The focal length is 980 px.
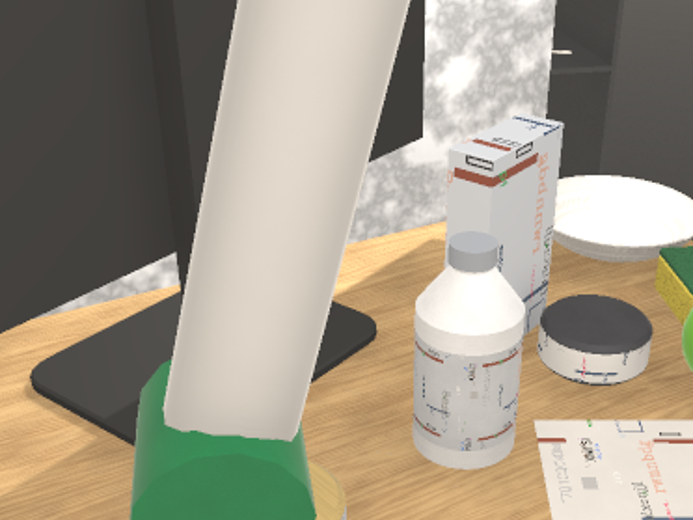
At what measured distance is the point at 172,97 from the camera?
2.055 feet

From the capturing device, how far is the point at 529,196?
0.706m

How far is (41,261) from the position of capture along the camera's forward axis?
1.982 feet

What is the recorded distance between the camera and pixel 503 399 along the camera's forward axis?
60.7 centimetres

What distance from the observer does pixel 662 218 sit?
0.931 metres

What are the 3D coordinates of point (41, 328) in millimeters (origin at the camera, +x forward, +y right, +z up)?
(796, -239, -55)

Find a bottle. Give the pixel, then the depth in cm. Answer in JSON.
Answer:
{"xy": [468, 358], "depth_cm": 58.5}

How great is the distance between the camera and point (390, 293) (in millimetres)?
836

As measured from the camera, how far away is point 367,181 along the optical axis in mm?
1030

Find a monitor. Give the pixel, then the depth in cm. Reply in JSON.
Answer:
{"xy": [45, 114], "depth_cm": 57.9}

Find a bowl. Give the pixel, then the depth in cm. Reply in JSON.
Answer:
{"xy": [623, 217], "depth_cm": 95.2}

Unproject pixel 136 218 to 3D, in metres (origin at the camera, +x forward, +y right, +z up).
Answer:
(0.652, -0.135, 0.026)

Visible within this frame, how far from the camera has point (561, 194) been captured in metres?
0.958
